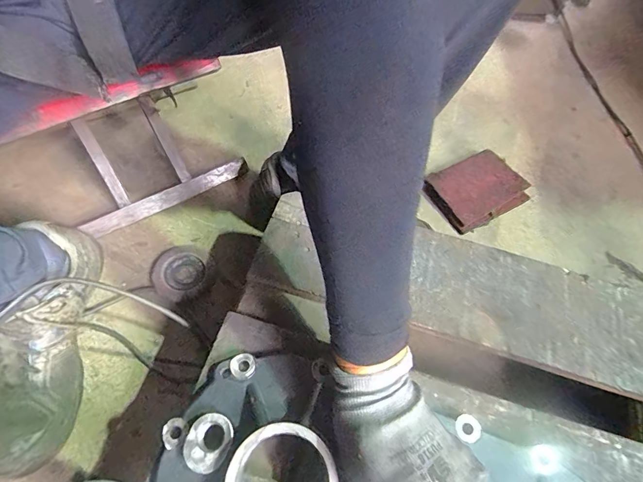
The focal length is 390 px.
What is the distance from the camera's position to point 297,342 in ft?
1.274

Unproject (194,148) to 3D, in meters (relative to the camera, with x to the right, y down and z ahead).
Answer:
(-0.222, -0.161, 0.672)

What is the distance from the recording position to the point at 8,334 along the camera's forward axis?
1.398ft

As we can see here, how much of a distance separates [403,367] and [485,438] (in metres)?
0.125

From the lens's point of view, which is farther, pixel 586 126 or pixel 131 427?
pixel 586 126

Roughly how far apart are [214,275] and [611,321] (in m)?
0.498

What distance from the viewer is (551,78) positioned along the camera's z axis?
87.1cm

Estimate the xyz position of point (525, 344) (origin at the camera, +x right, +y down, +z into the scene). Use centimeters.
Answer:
(21.4, 10.9, 40.5)

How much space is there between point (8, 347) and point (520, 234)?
728 millimetres

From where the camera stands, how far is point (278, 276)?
0.433 meters

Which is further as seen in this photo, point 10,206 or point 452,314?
point 10,206

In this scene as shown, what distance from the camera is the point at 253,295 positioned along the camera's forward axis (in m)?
0.431

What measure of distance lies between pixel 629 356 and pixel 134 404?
56.7 cm

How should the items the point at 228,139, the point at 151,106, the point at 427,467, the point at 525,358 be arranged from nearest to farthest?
the point at 427,467 → the point at 525,358 → the point at 151,106 → the point at 228,139

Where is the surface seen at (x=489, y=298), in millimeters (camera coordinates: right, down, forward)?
(187, 64, 429)

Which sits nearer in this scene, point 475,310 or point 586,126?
point 475,310

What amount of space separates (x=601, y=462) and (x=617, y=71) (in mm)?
880

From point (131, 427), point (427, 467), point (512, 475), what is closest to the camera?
point (427, 467)

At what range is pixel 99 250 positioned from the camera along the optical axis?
55.3 centimetres

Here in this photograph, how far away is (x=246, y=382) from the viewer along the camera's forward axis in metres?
0.355

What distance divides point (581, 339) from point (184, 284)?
1.633ft

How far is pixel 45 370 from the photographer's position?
43.4cm

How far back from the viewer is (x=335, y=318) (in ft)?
0.938
